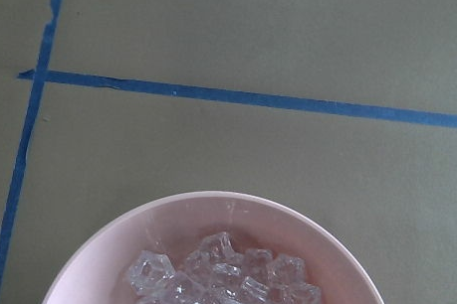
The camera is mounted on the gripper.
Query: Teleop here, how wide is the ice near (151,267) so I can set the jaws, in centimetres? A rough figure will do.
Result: 3
